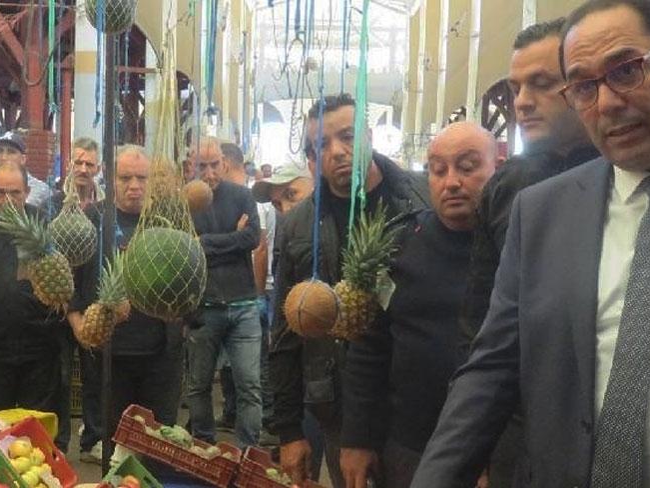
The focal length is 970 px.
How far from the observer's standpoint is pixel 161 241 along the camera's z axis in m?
2.48

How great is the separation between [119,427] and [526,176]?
1327 millimetres

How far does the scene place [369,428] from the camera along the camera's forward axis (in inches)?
99.3

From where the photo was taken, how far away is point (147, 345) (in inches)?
156

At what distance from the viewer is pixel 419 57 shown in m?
11.9

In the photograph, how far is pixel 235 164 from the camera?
522 cm

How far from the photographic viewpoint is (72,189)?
3291 mm

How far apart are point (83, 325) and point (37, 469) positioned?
56cm

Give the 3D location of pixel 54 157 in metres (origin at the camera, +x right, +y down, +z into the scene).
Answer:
(-1.13, -0.36, 4.04)

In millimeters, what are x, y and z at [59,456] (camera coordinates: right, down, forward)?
(-758, 605, 2767)

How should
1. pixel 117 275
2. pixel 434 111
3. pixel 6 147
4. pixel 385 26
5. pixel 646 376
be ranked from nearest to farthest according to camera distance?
pixel 646 376
pixel 117 275
pixel 6 147
pixel 434 111
pixel 385 26

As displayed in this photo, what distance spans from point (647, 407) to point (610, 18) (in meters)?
0.52

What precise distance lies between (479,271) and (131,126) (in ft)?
30.3

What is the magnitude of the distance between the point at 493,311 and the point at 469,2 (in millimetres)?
7873

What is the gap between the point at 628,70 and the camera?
51.3 inches

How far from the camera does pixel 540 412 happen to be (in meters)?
1.37

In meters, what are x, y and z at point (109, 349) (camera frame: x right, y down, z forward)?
(-0.62, 0.30, 2.81)

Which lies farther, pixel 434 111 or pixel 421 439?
pixel 434 111

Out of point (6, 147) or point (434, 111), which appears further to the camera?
point (434, 111)

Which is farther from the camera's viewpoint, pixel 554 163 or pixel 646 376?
pixel 554 163

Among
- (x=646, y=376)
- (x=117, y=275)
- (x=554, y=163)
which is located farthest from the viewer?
(x=117, y=275)

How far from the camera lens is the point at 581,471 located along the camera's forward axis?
1308 mm

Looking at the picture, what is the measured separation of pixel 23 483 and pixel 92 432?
8.20 feet
